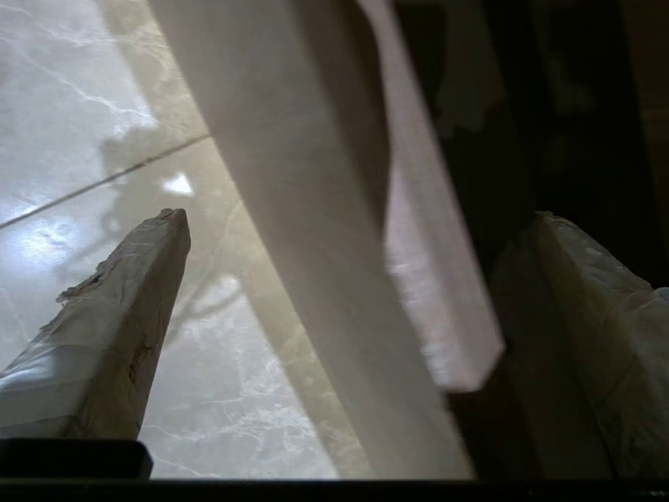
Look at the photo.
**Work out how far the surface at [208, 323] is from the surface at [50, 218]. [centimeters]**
18.8 cm

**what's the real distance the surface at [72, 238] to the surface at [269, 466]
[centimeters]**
34.7 cm

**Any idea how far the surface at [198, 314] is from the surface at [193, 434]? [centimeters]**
14.6 cm

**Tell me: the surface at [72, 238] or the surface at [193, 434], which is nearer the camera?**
The surface at [72, 238]

